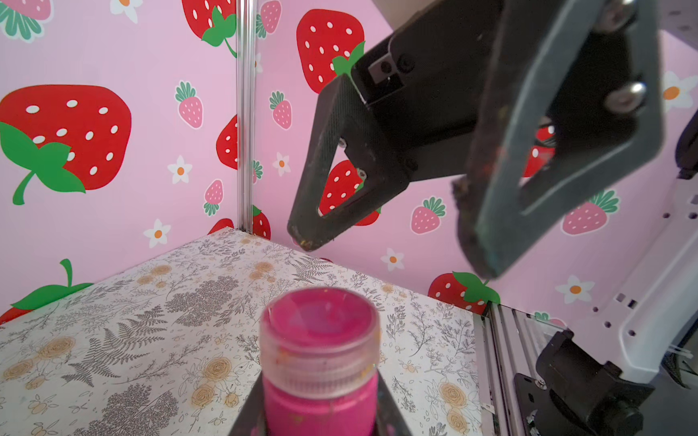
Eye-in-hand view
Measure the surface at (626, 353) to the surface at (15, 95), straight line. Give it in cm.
83.4

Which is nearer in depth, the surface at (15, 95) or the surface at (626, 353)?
surface at (626, 353)

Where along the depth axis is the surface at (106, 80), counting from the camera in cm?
46.3

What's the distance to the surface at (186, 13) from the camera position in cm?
56.3

